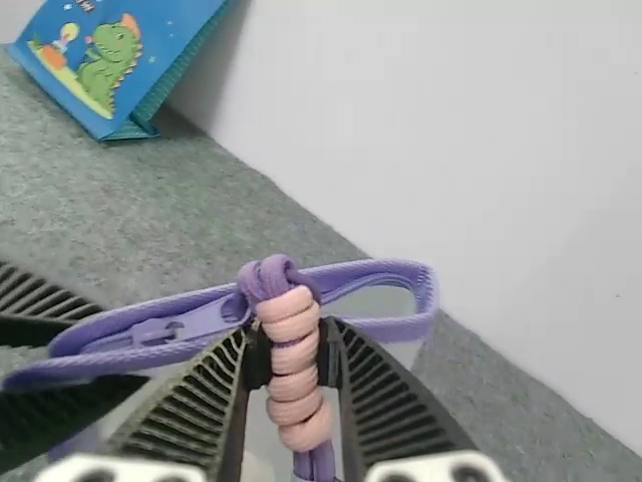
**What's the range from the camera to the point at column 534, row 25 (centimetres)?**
Its depth is about 39.8 cm.

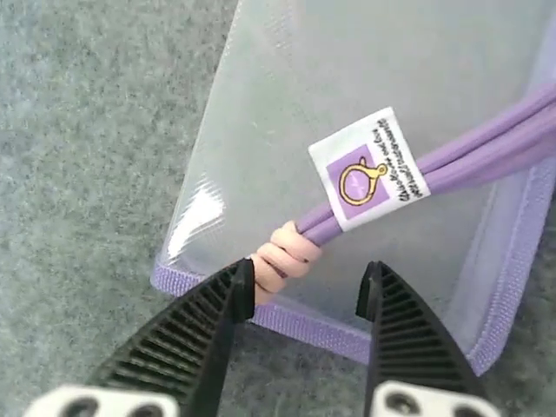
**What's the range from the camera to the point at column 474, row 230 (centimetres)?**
Its depth is about 14.9 cm.

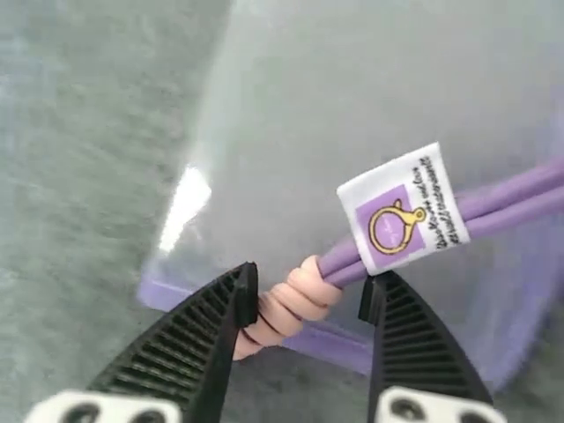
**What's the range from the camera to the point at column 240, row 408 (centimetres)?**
Its depth is about 14.8 cm.

